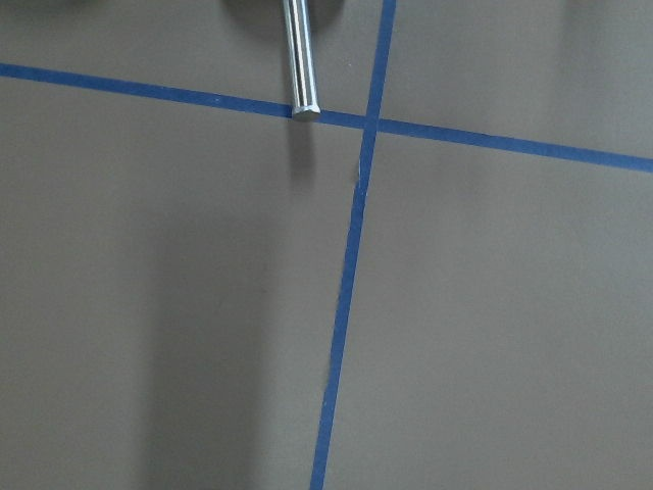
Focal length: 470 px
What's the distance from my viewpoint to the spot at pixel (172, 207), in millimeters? I'd say 358 mm.
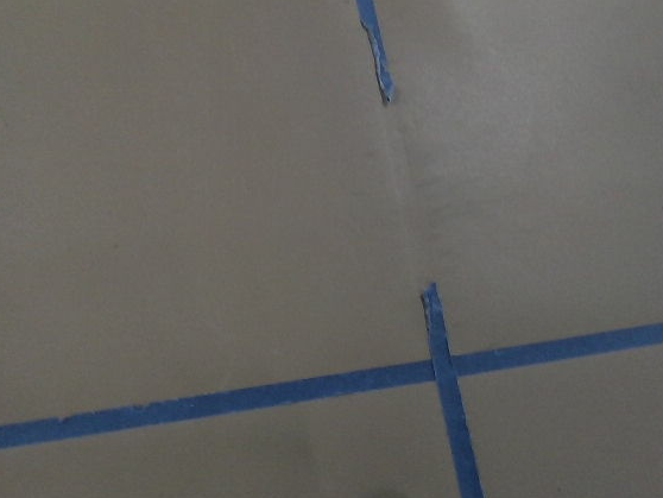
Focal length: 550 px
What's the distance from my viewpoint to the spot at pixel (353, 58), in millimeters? I'd say 312 mm.
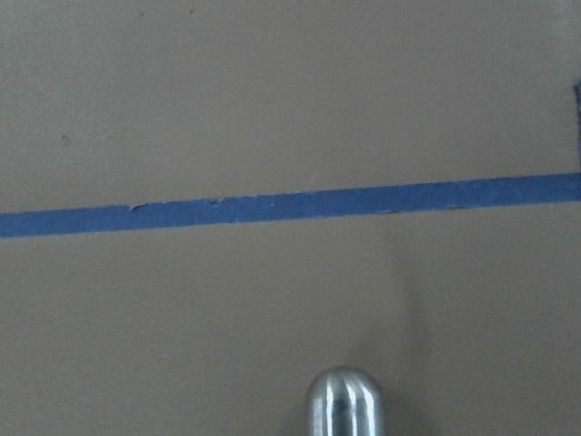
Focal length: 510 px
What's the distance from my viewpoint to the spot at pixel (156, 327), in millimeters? I'd say 193 mm.
